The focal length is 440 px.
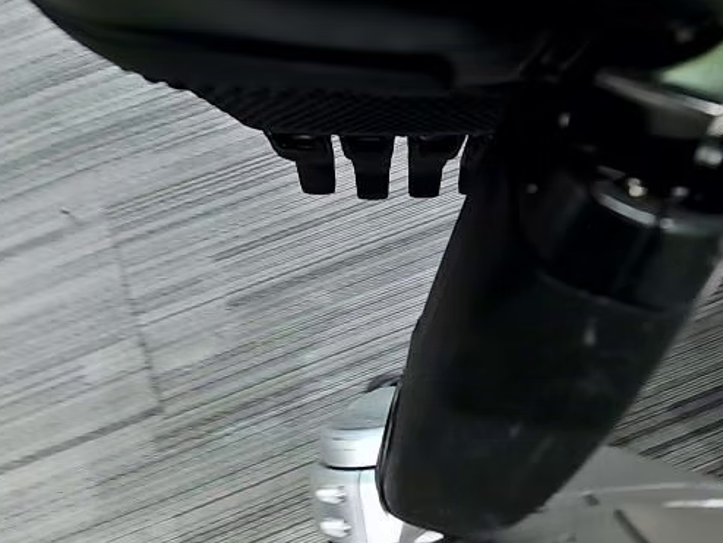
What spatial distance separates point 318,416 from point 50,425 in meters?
0.351

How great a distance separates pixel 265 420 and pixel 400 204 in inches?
13.72

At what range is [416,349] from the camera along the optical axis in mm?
79

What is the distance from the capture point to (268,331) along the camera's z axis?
2.046 ft

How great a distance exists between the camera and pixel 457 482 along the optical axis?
89 millimetres

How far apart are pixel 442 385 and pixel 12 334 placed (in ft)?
2.496

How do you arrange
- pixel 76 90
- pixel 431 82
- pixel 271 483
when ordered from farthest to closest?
pixel 76 90, pixel 271 483, pixel 431 82

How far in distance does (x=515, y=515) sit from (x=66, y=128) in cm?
83.0

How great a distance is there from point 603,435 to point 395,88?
0.064 metres

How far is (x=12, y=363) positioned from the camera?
2.118 feet

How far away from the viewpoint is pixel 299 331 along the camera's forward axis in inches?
24.38

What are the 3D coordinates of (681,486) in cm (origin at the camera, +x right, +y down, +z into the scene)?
(11.1, 7.5, 14.6)

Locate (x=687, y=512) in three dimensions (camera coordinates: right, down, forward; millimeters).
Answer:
(106, 79, 137)

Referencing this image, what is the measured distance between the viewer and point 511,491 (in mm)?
87

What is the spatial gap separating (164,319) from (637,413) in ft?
2.116

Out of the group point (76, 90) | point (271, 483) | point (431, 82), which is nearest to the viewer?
point (431, 82)

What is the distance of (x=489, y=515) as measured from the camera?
9.6cm

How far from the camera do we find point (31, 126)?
723 millimetres

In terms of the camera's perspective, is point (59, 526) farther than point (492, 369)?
Yes

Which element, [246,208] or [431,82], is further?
[246,208]

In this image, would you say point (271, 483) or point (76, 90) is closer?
point (271, 483)

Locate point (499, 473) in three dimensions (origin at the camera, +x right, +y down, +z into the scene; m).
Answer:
(0.027, 0.039, 0.083)

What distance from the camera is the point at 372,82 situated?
6.4 cm
